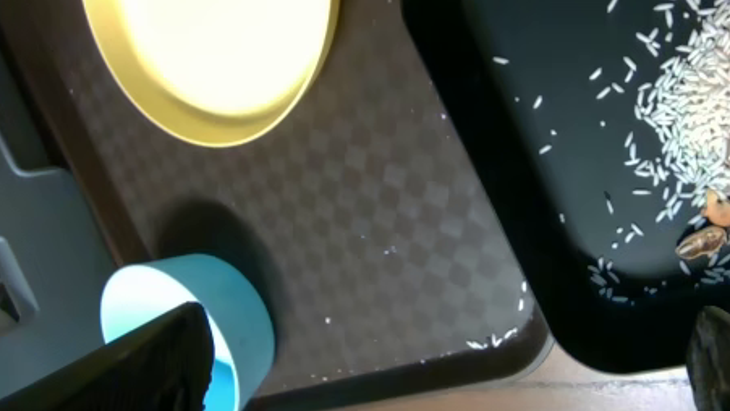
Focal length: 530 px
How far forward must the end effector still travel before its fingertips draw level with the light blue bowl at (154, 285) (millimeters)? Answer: 183 mm.
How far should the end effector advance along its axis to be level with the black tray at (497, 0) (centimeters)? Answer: 16.9 cm.
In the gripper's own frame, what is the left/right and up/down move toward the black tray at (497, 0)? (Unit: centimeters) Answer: Right: 2.3 cm, then up: 3.9 cm.
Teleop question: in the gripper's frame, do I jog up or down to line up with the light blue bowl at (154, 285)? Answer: Down.
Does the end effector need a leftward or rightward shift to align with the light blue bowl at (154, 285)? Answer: Left.
